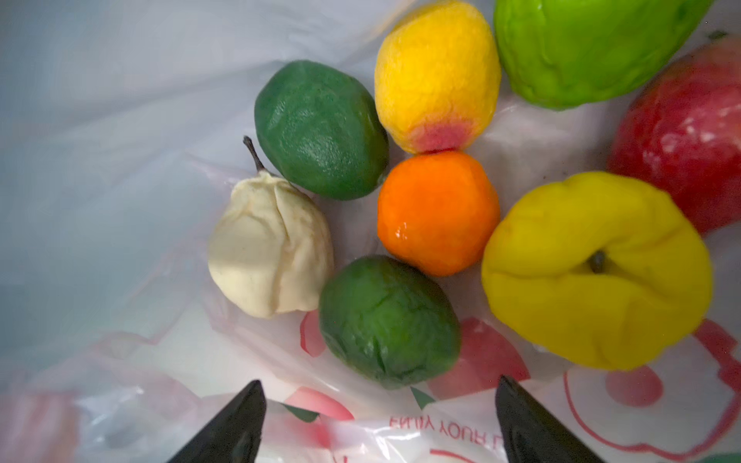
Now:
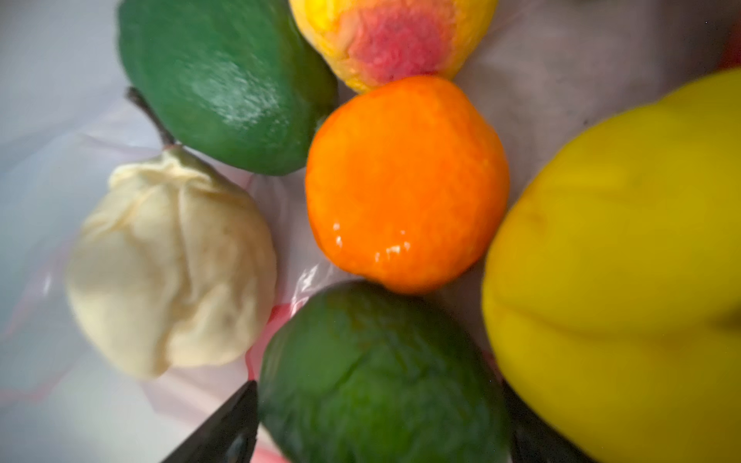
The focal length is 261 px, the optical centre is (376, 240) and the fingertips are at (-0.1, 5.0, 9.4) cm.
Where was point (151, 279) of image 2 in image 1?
[267, 235]
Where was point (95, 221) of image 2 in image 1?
[230, 214]
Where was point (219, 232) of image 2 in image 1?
[299, 207]
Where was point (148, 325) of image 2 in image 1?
[268, 263]
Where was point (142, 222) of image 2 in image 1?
[257, 207]
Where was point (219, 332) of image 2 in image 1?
[307, 273]
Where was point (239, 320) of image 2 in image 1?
[318, 268]
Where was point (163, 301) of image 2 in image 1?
[276, 248]
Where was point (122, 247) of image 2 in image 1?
[248, 221]
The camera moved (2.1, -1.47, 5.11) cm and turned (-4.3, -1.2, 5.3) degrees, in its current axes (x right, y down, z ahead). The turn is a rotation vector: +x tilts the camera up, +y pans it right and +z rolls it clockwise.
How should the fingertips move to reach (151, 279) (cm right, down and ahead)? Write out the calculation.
In image 1: (267, 235)
Lens distortion: small
With the camera's turn undone = (267, 235) rotated by (4.3, 1.2, -5.3) degrees = (272, 225)
Shift in x = 272 − 151 = 121 px
Pixels from centre = 272 − 376 = -104 px
Depth = (focal length × move right − pixels from centre × move ahead) / shift = (261 × 2.1 − (-104) × 5.11) / 121 = (548.1 − (-531.44)) / 121 = 1079.54 / 121 = 8.9 cm
Right of the camera ≈ -7.8 cm
Down from the camera ≈ 1.2 cm
From the fingertips = (right, down, depth) − fingertips = (-7.8, 1.2, 8.9) − (-0.1, 5.0, 9.4) = (-7.7, -3.8, -0.5) cm
Is that point where the fingertips would close? no
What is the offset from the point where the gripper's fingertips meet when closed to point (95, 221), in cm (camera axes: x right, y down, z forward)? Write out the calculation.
In image 1: (230, 214)
Lens distortion: small
With the camera's turn undone = (230, 214) rotated by (4.3, 1.2, -5.3) degrees = (233, 208)
Shift in x = 233 − 95 = 138 px
Pixels from centre = 233 − 376 = -143 px
Depth = (focal length × move right − pixels from centre × move ahead) / shift = (261 × 2.1 − (-143) × 5.11) / 138 = (548.1 − (-730.73)) / 138 = 1278.83 / 138 = 9.3 cm
Right of the camera = (x − centre x) × depth / focal length = (95 − 376) × 9.3 / 261 = -10.0 cm
Down from the camera = (y − centre y) × depth / focal length = (221 − 240) × 9.3 / 261 = -0.7 cm
From the fingertips = (right, down, depth) − fingertips = (-10.0, -0.7, 9.3) − (-0.1, 5.0, 9.4) = (-9.9, -5.7, -0.1) cm
Is that point where the fingertips would close? no
